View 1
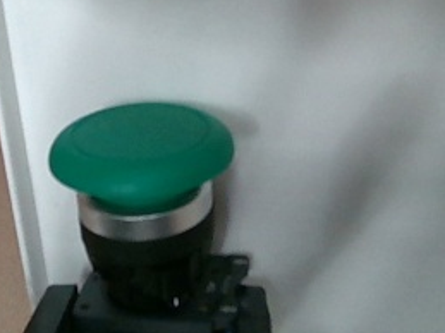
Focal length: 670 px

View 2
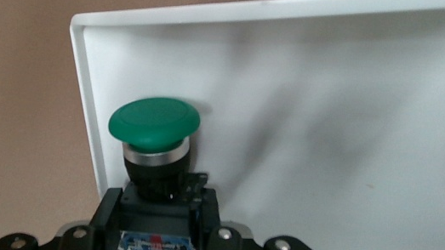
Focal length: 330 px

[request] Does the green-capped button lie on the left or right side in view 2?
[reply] Left.
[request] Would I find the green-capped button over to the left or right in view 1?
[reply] Left.
